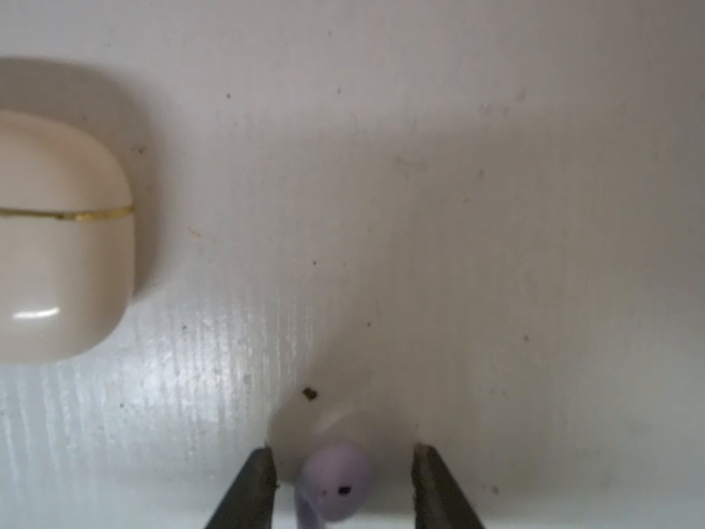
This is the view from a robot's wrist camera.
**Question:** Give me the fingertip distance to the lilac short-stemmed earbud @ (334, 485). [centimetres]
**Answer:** 0.3cm.

